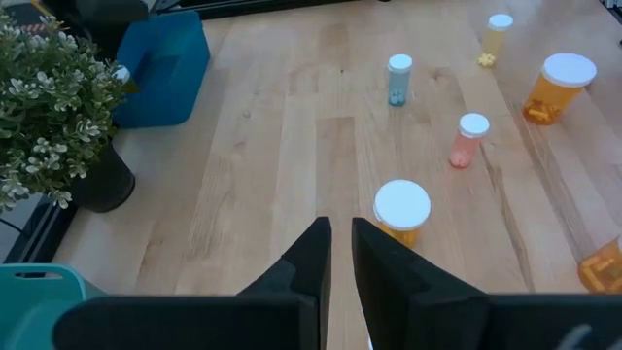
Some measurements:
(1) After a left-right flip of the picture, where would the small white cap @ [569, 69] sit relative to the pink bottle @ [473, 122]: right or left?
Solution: Left
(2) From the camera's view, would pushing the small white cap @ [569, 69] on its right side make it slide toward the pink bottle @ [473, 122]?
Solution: Yes
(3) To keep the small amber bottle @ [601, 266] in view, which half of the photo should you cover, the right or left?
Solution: Left
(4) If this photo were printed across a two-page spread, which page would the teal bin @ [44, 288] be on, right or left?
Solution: Left
